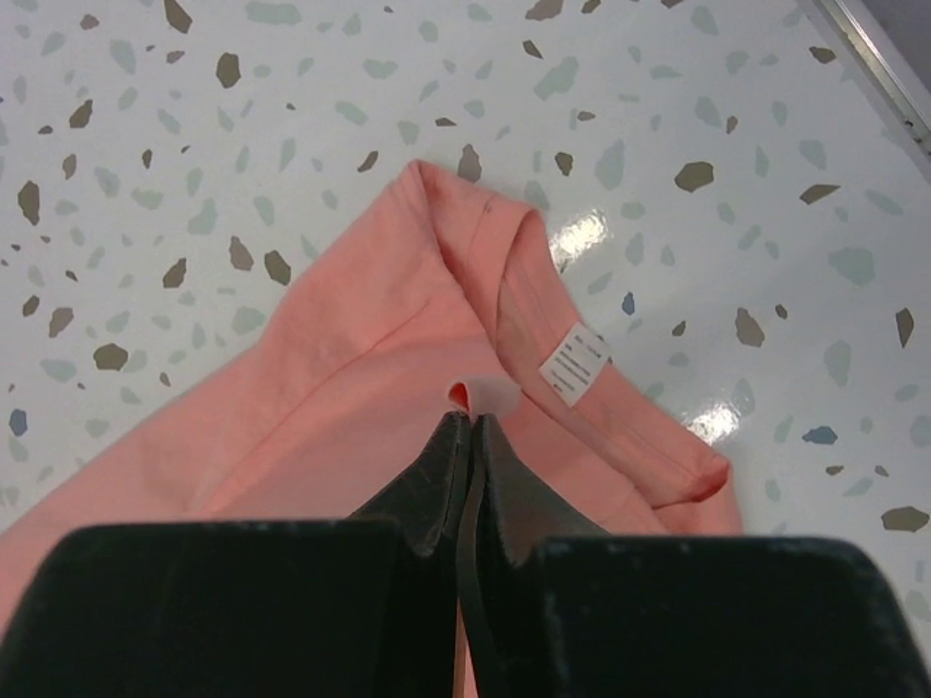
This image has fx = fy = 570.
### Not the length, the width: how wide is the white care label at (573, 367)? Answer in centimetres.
2.4 centimetres

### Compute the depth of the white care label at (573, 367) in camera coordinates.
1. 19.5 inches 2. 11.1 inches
2

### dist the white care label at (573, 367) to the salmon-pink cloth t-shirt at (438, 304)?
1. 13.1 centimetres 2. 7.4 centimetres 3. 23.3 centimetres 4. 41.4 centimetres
2

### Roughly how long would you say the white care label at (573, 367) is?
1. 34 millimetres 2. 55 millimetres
1

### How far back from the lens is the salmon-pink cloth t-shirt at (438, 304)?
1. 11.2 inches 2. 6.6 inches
1

